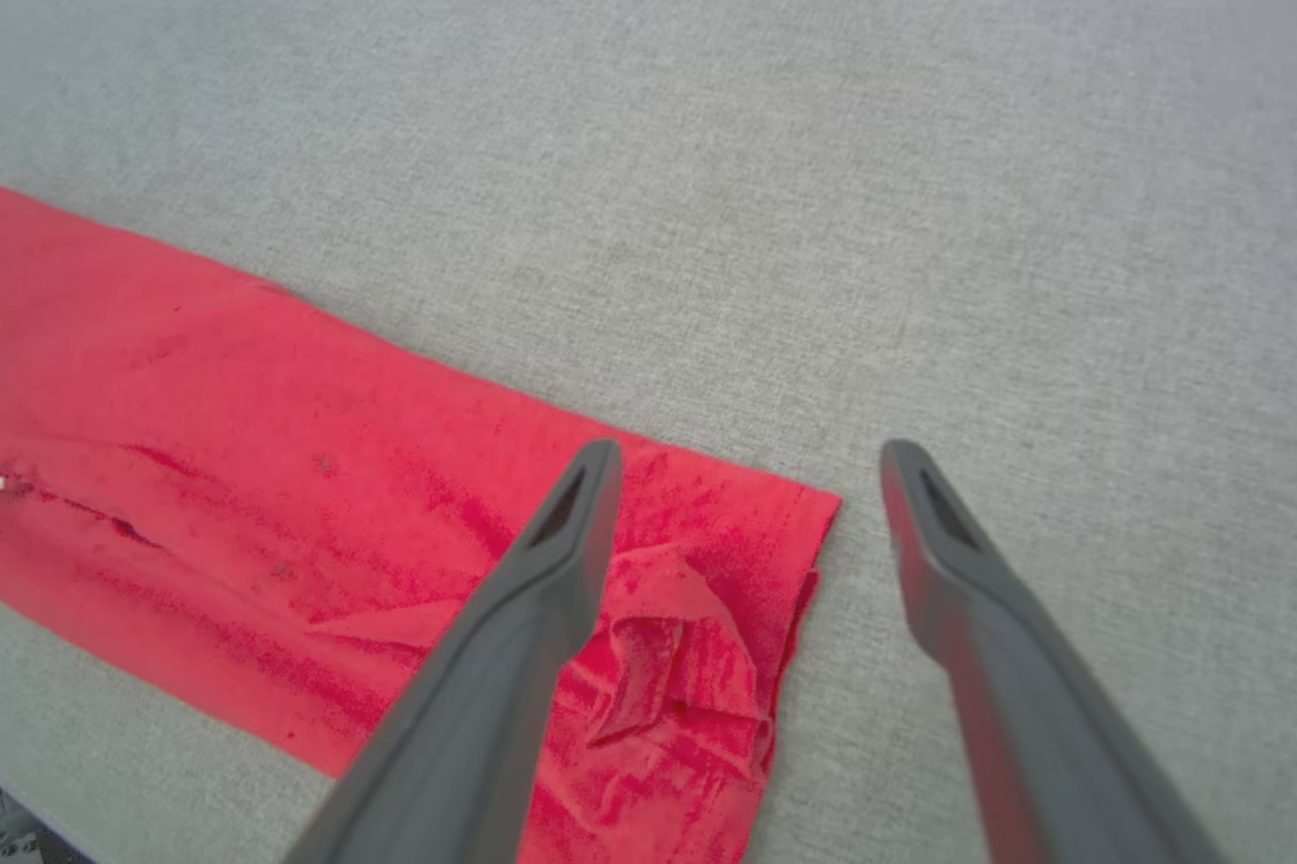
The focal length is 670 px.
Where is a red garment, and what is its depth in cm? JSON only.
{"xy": [236, 490], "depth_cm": 21.8}
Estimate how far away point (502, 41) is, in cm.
30.0
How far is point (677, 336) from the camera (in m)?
0.23
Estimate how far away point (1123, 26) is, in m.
0.27
